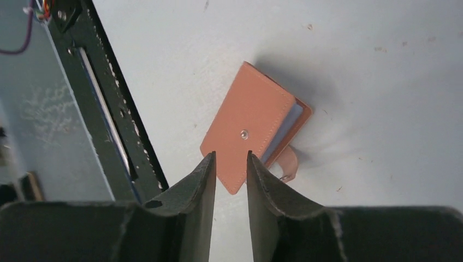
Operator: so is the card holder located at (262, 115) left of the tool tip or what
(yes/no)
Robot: No.
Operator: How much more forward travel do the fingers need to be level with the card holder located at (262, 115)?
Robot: 5.2 centimetres.
